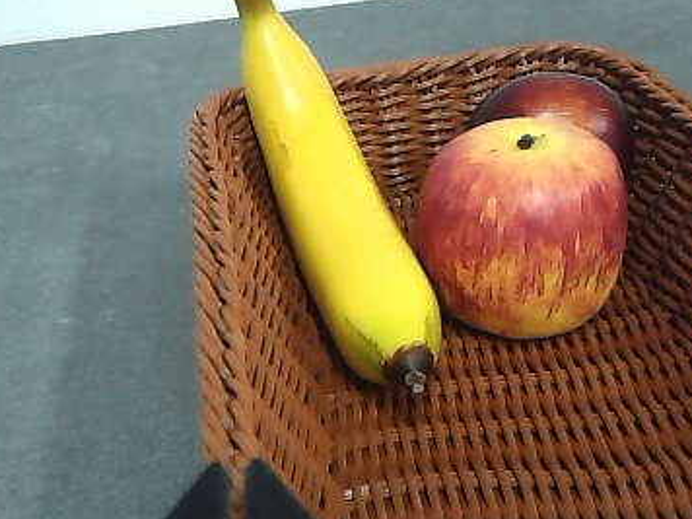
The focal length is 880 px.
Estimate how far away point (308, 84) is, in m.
0.355
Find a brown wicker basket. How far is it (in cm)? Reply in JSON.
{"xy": [619, 486], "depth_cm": 25.3}
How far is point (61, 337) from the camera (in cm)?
35.9
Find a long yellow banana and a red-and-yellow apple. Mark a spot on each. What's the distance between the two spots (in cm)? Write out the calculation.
Long yellow banana: pixel (372, 292), depth ≈ 27.5 cm
Red-and-yellow apple: pixel (523, 214), depth ≈ 27.9 cm
Gap in the image plane ≈ 5.4 cm
Depth gap = 27.9 - 27.5 = 0.4 cm
Total distance = √(gap in the image plane² + depth gap²) = √(5.4² + 0.4²) = 5.4 cm
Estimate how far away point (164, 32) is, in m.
0.699
